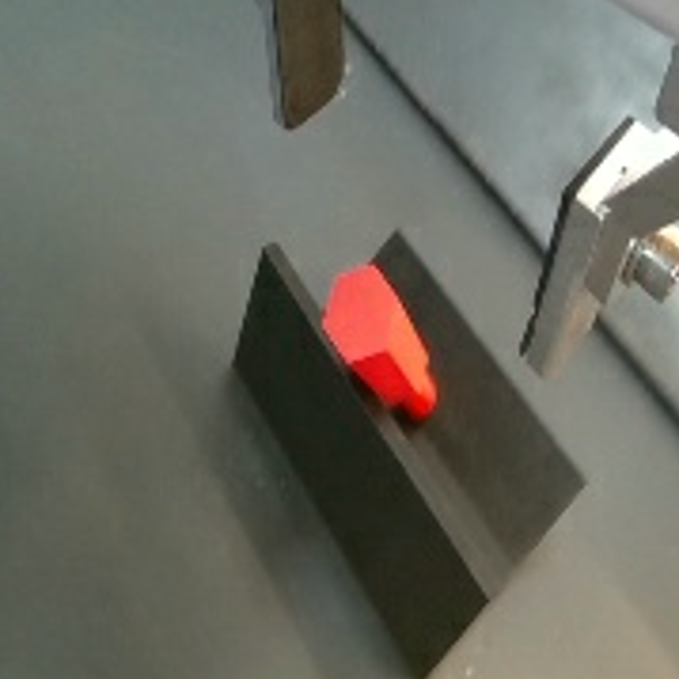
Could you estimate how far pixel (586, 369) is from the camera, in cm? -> Depth: 34.3 cm.
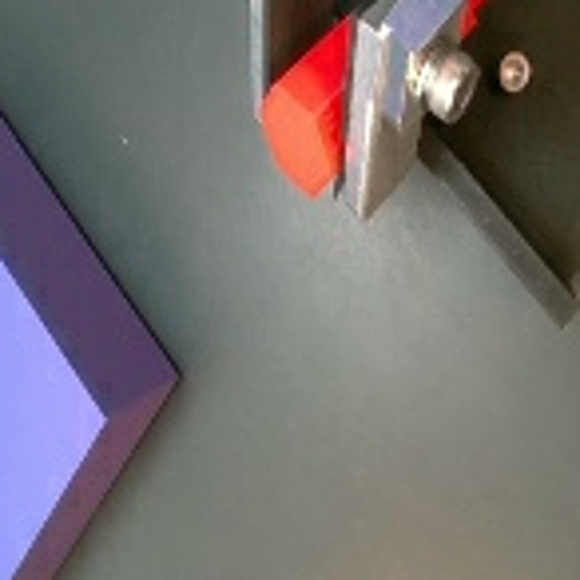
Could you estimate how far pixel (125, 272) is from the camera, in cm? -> Depth: 26.8 cm.
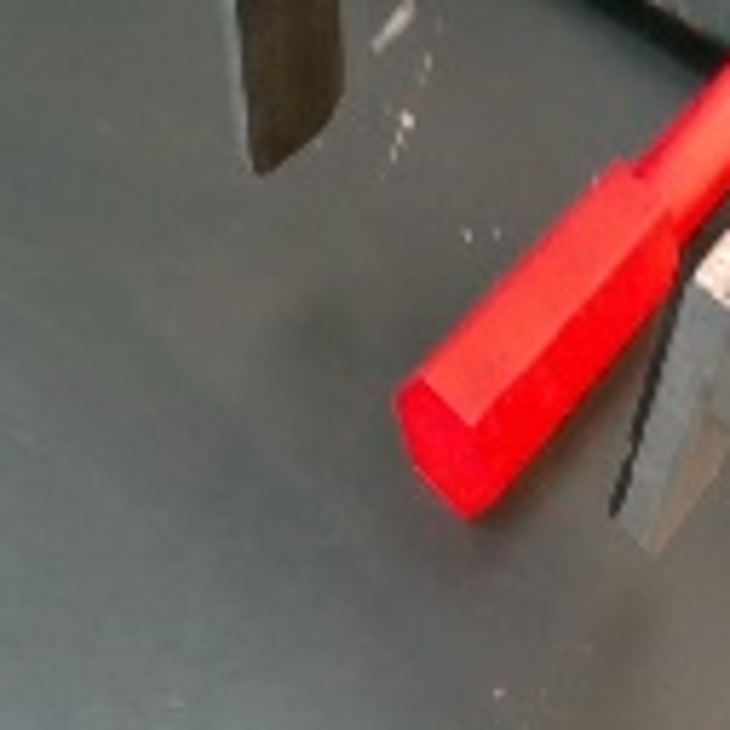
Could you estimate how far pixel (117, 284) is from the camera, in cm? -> Depth: 18.4 cm.
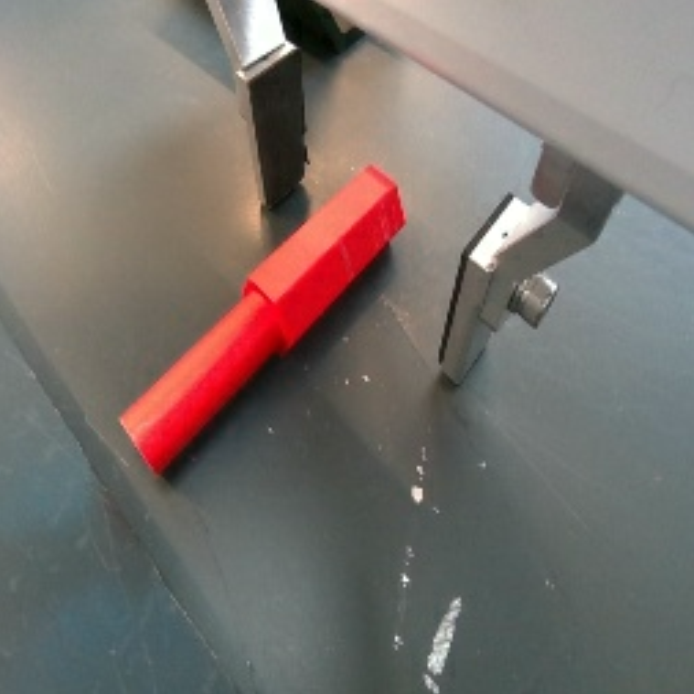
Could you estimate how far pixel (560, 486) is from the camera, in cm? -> Depth: 11.9 cm.
